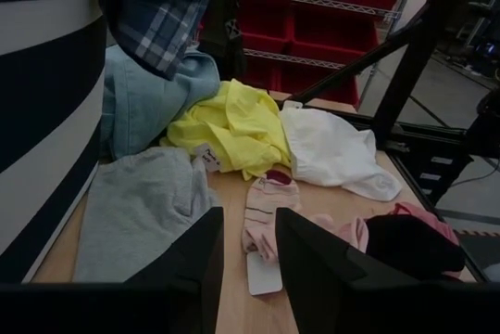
<question>Suppose two grippers wait at opposite side edges of the image. Which one, right or left, has the longer reach to the grey garment seen at <139, 204>?</question>
<answer>Right.</answer>
<question>If the grey garment seen at <139, 204> were nudged toward the picture's centre line, which way would it travel, left or right?</question>
<answer>Right.</answer>
